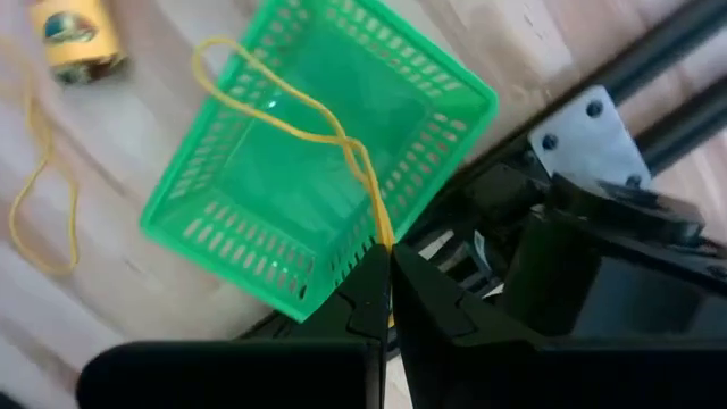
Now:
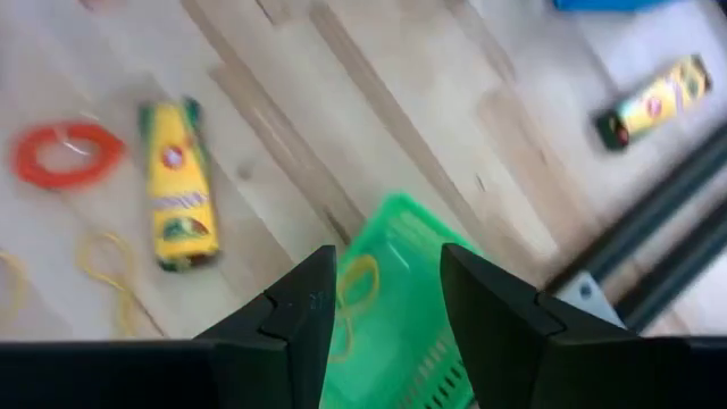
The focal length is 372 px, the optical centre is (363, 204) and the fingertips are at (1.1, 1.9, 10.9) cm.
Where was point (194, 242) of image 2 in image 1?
[86, 46]
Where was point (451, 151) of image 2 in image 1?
out of view
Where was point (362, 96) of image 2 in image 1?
out of view
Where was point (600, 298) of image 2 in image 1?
[614, 118]
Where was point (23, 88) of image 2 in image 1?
out of view
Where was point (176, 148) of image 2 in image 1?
out of view
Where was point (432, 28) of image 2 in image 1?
out of view
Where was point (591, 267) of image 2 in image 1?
[606, 82]
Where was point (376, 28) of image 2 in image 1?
out of view
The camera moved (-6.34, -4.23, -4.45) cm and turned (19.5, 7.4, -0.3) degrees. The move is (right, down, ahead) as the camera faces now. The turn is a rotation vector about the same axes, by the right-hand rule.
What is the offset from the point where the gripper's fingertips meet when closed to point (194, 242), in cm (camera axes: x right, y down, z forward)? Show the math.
In image 1: (86, 46)
Lens distortion: small
Corrected for the turn = (86, 46) rotated by (-19.5, -7.4, 0.3) degrees = (33, 171)
Shift in x = 33 - 194 = -161 px
Pixels from centre = 33 - 363 = -330 px
Depth = (focal length · move right - pixels from centre · move ahead) / shift = (372 · (-6.34) - (-330) · (-4.45)) / (-161) = (-2358.48 - 1468.5) / (-161) = -3826.98 / (-161) = 23.8 cm
Right of the camera = (x - centre x) · depth / focal length = (194 - 363) · 23.8 / 372 = -10.8 cm
Down from the camera = (y - centre y) · depth / focal length = (242 - 204) · 23.8 / 372 = 2.4 cm
Offset = (right, down, depth) - fingertips = (-10.8, 2.4, 23.8) - (1.1, 1.9, 10.9) = (-11.9, 0.5, 12.9) cm
Would closing now pinch that exact spot? no
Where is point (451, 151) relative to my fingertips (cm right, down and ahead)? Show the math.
In image 1: out of view, so can't triangulate
Estimated depth ≈ 28.5 cm
Right of the camera = (x - centre x) · depth / focal length = (451 - 363) · 28.5 / 372 = 6.7 cm
Down from the camera = (y - centre y) · depth / focal length = (151 - 204) · 28.5 / 372 = -4.1 cm
Offset = (right, down, depth) - fingertips = (6.7, -4.1, 28.5) - (1.1, 1.9, 10.9) = (5.6, -6.0, 17.6) cm
Would closing now pinch that exact spot? no
